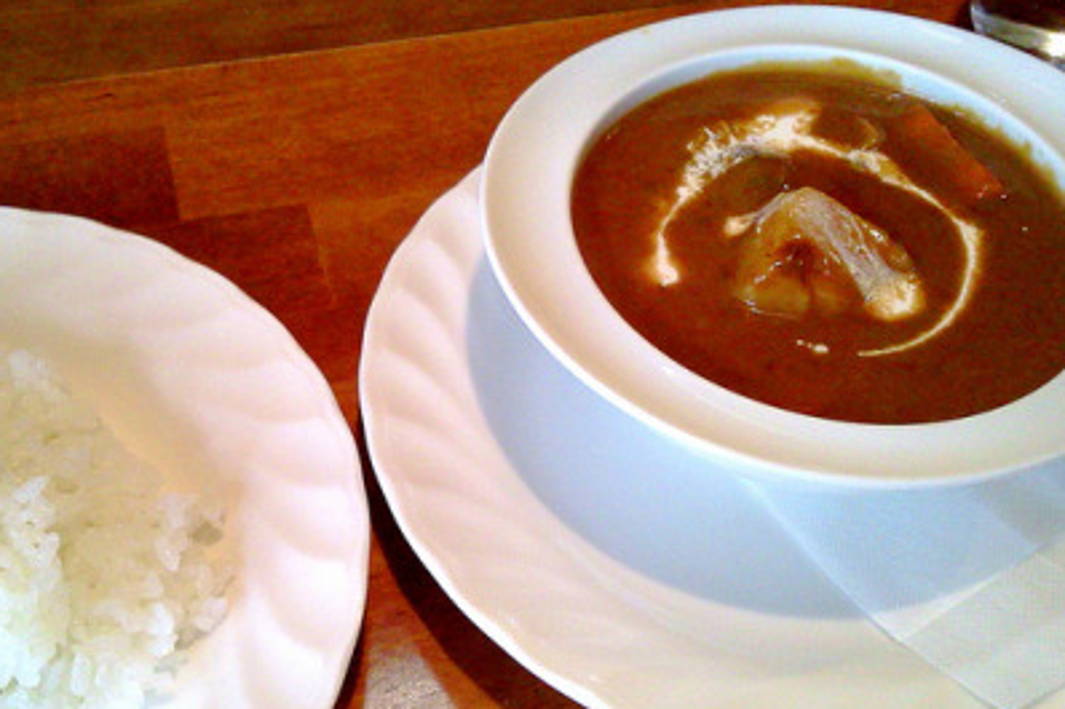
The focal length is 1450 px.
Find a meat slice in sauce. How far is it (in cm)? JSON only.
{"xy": [822, 260], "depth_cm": 35.9}
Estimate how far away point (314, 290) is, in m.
0.437
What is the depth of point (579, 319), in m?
0.336
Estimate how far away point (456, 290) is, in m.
0.408
